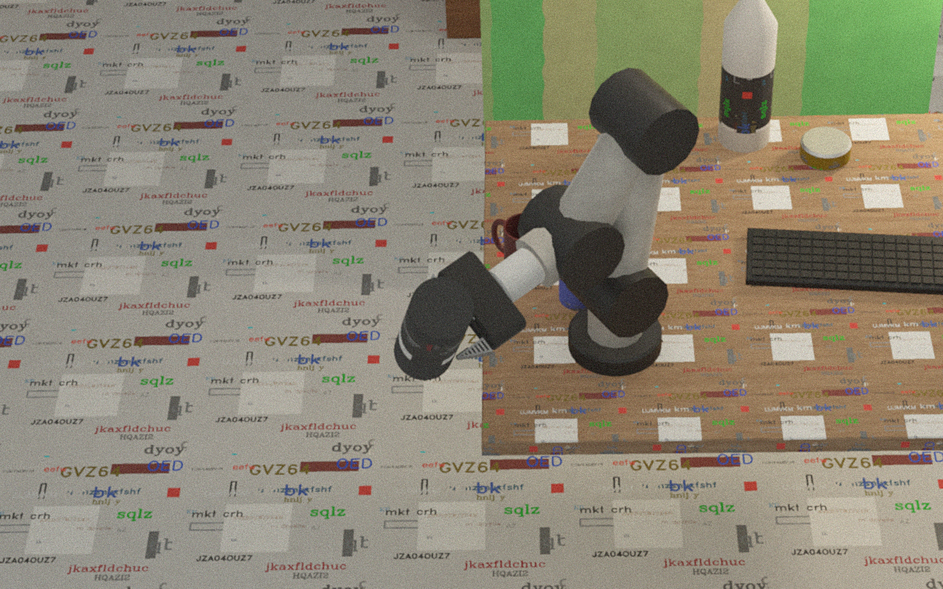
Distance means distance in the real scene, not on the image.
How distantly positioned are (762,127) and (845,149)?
5.62 inches

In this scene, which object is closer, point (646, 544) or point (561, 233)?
point (561, 233)

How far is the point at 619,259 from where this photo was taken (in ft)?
10.891

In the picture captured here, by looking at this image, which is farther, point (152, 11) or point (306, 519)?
point (152, 11)

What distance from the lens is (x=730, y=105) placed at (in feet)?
12.467

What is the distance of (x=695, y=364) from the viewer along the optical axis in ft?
11.360

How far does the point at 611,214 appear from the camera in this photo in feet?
10.731

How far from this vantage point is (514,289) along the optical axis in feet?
10.723

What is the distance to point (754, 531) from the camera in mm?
4072

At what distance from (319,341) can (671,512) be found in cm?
81.8

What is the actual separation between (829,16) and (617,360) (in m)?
1.019

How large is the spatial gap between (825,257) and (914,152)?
0.343 m

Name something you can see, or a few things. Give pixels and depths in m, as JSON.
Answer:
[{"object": "bottle", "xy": [433, 327], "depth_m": 3.098}]

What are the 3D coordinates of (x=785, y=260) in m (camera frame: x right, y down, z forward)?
(0.499, -0.054, 3.613)

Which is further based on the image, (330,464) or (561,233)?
(330,464)

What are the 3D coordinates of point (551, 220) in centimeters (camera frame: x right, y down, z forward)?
(11.6, -10.7, 328.6)

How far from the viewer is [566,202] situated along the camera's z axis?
3281 millimetres

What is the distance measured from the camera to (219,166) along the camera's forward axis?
193.57 inches
